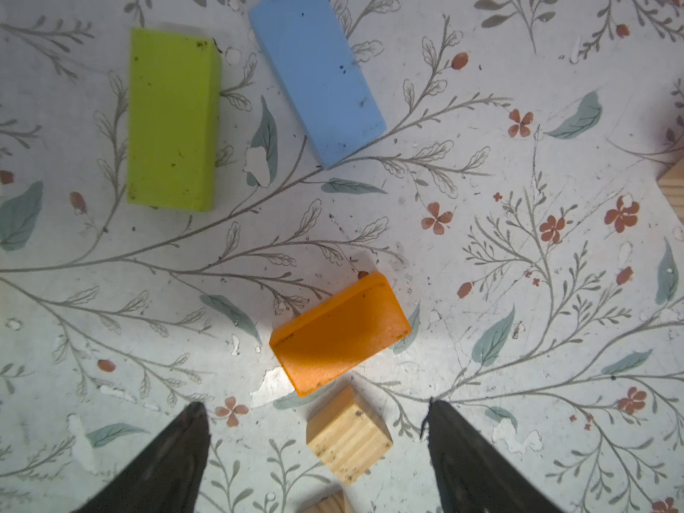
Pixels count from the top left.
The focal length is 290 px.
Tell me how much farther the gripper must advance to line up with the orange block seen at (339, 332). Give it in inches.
1.5 in
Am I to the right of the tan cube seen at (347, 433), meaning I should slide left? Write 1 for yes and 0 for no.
0
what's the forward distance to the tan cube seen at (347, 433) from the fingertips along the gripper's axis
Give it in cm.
2.4 cm
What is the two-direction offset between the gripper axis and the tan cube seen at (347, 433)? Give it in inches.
right by 0.5 in, then down by 1.7 in
